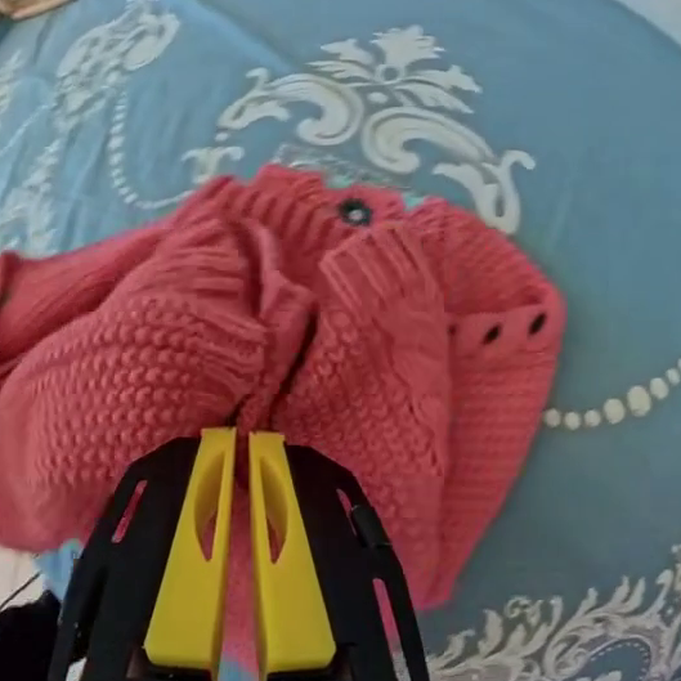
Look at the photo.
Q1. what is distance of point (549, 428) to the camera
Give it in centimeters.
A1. Around 20.3 centimeters

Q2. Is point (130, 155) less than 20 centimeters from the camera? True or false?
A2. False

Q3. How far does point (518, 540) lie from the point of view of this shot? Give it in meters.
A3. Around 0.193 meters

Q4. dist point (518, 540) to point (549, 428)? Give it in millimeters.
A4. Around 70 millimeters

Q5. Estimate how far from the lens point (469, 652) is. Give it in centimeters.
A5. Around 18.1 centimeters

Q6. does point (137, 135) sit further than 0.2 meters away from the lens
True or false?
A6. True

